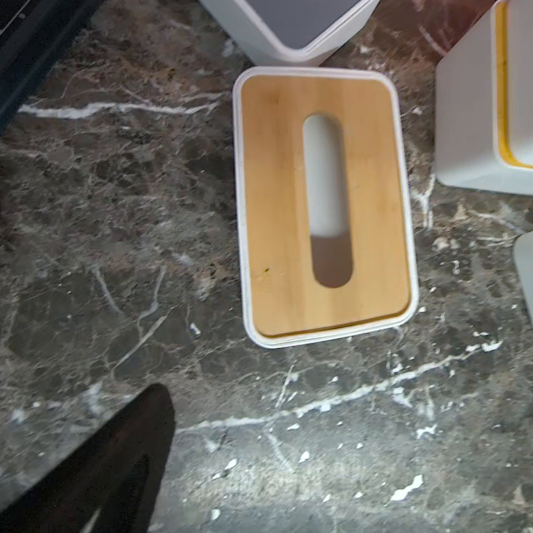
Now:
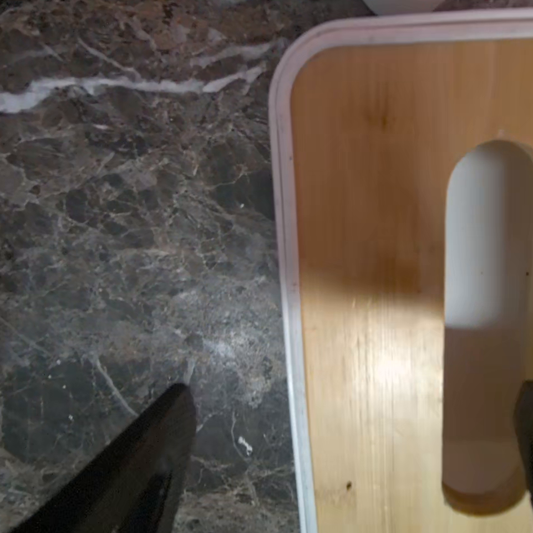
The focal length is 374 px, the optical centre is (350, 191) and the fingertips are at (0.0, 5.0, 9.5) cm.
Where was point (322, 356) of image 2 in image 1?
[254, 197]
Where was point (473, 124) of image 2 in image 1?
[310, 105]
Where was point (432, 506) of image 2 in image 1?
[309, 282]
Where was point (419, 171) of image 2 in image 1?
[291, 121]
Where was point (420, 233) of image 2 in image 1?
[292, 145]
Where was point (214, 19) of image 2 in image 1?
[194, 81]
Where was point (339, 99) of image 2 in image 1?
[260, 92]
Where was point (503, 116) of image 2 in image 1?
[320, 103]
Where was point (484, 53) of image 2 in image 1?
[311, 81]
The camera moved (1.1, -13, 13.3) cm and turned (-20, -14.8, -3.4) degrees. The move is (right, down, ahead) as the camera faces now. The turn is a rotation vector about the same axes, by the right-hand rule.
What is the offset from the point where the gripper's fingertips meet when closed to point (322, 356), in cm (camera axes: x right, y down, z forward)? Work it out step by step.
In image 1: (254, 197)
Lens distortion: small
Corrected for the turn = (254, 197) rotated by (20, 14.8, 3.4) degrees = (355, 60)
Disparity in y = 60 - 356 = -296 px
Pixels from centre = 60 - 191 = -131 px
Depth = (focal length * move down - pixels from centre * move ahead) / disparity = (374 * (-13) - (-131) * 13.3) / (-296) = (-4862 - (-1742.3)) / (-296) = -3119.7 / (-296) = 10.5 cm
Right of the camera ~ -0.8 cm
Down from the camera ~ 4.3 cm
Offset = (right, down, depth) - fingertips = (-0.8, 4.3, 10.5) - (0.0, 5.0, 9.5) = (-0.8, -0.7, 1.0) cm
Between the fingers? maybe
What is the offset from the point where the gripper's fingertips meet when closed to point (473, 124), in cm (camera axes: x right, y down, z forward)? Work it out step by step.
In image 1: (310, 105)
Lens distortion: small, but non-square pixels can throw off triangulation
Depth ~ 9.8 cm
Right of the camera ~ 3.2 cm
Down from the camera ~ -1.6 cm
Offset = (right, down, depth) - fingertips = (3.2, -1.6, 9.8) - (0.0, 5.0, 9.5) = (3.2, -6.6, 0.3) cm
Between the fingers? no
